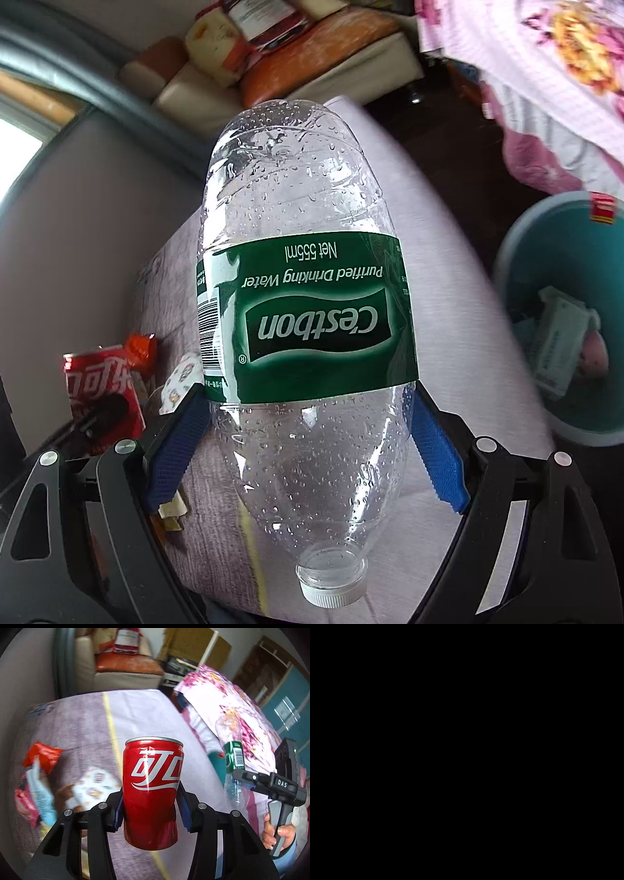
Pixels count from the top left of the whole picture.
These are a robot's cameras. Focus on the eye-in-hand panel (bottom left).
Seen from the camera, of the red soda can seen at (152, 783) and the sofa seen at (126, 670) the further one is the sofa.
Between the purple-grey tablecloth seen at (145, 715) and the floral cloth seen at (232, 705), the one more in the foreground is the purple-grey tablecloth.
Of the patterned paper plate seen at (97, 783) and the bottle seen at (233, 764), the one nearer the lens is the bottle.
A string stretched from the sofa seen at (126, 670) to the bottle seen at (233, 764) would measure 1.034 meters.
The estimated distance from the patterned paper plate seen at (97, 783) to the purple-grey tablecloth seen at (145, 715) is 0.249 meters.
